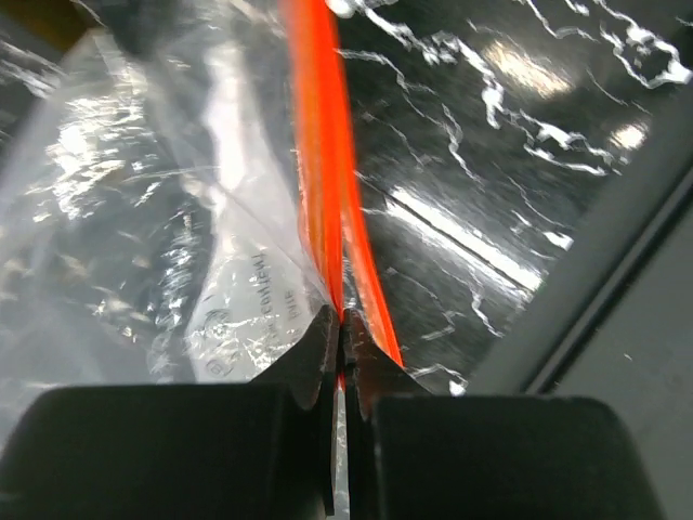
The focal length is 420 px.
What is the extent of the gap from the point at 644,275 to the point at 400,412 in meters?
0.25

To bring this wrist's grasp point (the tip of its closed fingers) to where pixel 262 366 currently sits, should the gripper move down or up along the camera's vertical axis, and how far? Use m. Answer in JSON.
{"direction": "down", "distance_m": 0.039}

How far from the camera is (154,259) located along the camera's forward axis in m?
0.25

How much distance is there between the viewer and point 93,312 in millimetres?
254

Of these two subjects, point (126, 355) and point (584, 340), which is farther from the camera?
point (126, 355)

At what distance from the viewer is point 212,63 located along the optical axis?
0.786 ft

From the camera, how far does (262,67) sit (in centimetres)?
23.7

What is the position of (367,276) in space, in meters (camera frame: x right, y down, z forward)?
(0.011, 0.007, 0.235)

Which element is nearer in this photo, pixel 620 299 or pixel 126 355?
pixel 620 299

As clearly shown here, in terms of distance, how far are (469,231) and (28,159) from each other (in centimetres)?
26.4

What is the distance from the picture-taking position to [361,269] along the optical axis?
23.4cm

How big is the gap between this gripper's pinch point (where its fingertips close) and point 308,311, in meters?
0.09

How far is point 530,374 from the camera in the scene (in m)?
0.24

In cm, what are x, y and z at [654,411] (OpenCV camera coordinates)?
(16.8, 8.1, 22.9)

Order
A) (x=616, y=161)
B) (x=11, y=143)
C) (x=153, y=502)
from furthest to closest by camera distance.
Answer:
(x=11, y=143), (x=616, y=161), (x=153, y=502)

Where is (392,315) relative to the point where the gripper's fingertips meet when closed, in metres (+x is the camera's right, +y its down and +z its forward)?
(0.027, 0.010, 0.091)

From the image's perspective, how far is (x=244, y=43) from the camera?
0.777 feet

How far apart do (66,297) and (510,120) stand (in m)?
0.28

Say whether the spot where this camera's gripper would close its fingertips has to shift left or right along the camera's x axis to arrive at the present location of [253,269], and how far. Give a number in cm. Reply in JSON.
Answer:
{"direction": "left", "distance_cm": 5.2}

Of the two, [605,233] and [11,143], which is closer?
[605,233]

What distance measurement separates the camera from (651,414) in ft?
0.75

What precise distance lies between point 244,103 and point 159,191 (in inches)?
2.81

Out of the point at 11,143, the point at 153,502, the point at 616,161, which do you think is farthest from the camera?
the point at 11,143

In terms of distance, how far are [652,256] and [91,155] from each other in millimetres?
324

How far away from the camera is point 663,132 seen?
0.22m

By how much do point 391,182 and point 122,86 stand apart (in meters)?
0.17

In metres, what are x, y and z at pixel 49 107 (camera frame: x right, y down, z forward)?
(-0.178, -0.093, 0.248)
